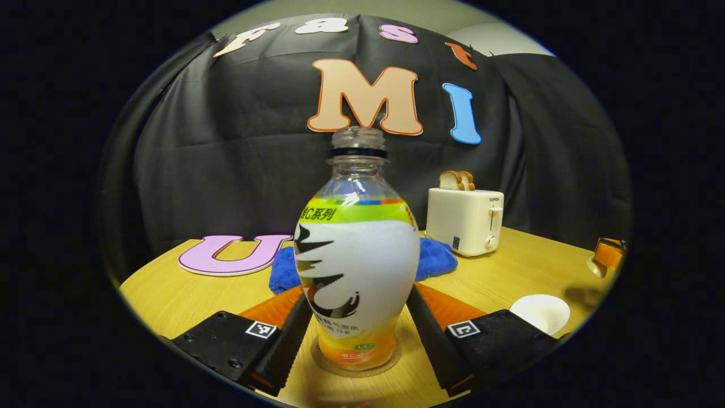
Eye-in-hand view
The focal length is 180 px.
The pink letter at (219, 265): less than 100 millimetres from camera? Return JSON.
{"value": false}
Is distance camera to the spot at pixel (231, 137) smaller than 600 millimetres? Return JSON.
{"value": true}
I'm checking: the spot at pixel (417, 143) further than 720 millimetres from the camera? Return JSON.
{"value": false}
